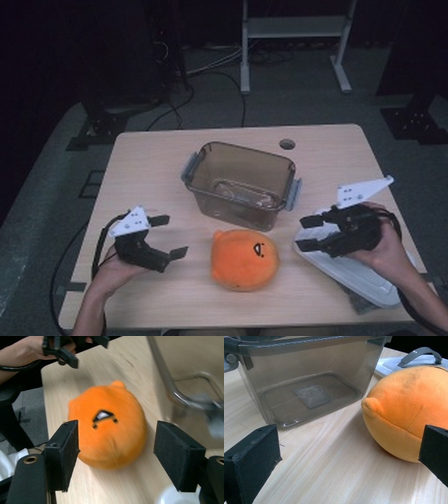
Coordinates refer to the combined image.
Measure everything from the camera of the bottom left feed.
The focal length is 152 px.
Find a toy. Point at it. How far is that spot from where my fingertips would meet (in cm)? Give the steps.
Where the fingertips would meet: at (114, 431), depth ≈ 11.2 cm
Toy: at (108, 428), depth ≈ 18.7 cm
Forward = object depth - fingertip depth = 18.7 - 11.2 = 7.5 cm
Right of the fingertips ≈ -0.1 cm
Down from the fingertips ≈ 0.2 cm
Straight-line distance = √(forward² + right² + down²) = √(7.5² + (-0.1)² + 0.2²) = 7.5 cm
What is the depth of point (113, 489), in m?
0.235
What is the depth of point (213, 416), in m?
0.147
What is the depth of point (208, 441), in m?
0.217
